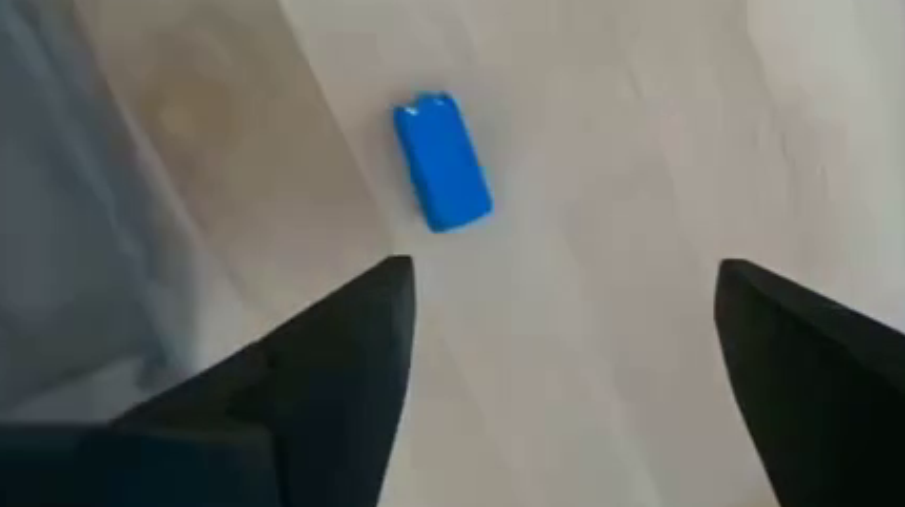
Judging from the image, the small blue block is about 1.6 inches long.
The true width of the small blue block is 0.8 inches.
